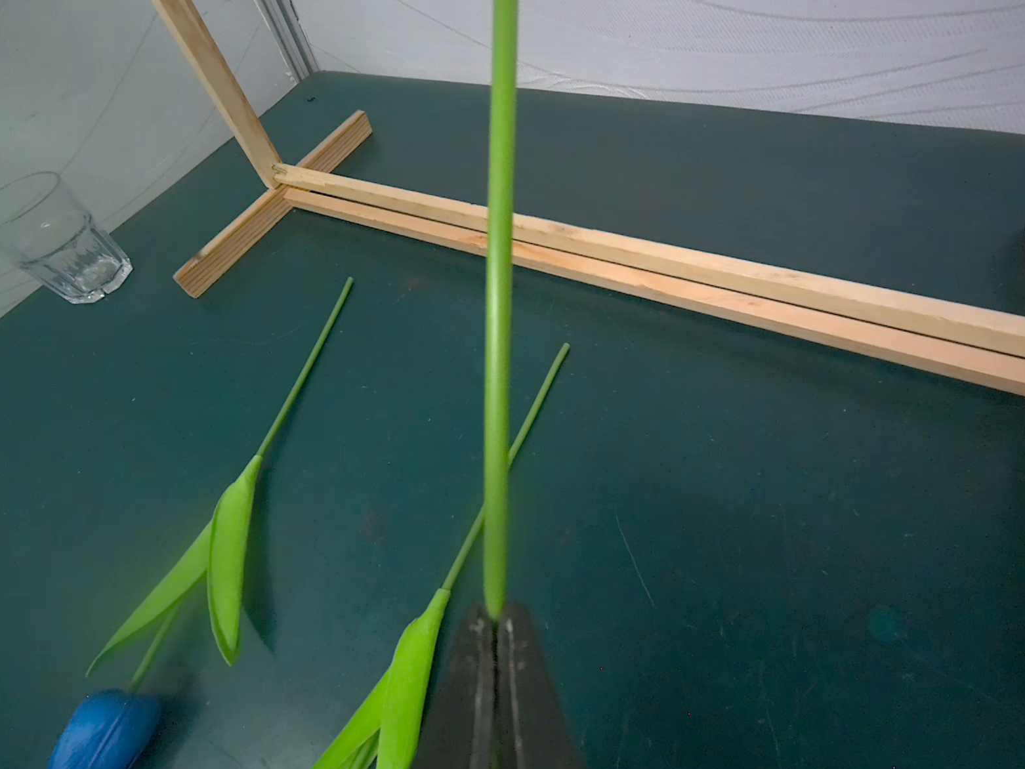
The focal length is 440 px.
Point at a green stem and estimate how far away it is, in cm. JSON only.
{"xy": [324, 334], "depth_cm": 35.5}
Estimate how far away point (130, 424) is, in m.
0.34
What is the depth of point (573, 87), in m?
0.53
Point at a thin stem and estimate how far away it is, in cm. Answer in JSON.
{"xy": [499, 487], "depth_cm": 9.0}
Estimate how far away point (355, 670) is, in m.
0.22
